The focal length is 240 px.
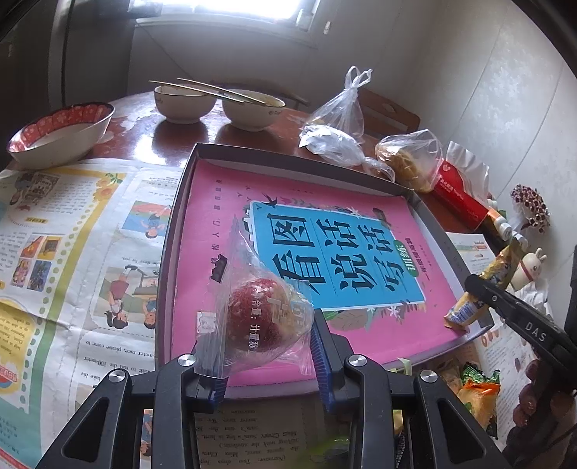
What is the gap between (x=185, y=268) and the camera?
0.15 m

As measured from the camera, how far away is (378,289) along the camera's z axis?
197 mm

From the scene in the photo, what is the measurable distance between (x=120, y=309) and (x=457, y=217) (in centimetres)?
62.1

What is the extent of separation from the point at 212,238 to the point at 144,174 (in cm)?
13.0

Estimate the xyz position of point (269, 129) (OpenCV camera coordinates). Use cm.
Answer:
(-3.4, -20.2, 42.9)

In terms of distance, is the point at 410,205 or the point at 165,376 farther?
the point at 410,205

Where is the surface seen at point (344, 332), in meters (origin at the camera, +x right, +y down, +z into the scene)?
(0.040, 0.068, 0.155)

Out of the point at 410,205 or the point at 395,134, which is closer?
the point at 410,205

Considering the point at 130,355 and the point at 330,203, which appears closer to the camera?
the point at 130,355

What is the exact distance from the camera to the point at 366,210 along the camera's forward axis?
0.934 feet

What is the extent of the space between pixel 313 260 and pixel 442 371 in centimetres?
14.4

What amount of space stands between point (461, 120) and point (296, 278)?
120.9 centimetres

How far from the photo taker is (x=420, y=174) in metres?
0.43

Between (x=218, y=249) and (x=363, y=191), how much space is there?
21.5 cm

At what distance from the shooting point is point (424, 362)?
0.394ft

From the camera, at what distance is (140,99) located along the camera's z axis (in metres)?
0.42

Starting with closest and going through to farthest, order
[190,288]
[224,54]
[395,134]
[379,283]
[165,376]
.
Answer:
[165,376] < [190,288] < [379,283] < [224,54] < [395,134]

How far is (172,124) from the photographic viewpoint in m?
0.34

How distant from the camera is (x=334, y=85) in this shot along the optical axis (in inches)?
44.07

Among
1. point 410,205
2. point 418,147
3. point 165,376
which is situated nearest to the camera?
point 165,376

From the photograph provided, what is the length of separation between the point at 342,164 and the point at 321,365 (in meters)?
0.33

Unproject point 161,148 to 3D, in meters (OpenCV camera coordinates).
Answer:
(-0.168, -0.120, 0.275)

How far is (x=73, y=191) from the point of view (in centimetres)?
17.0
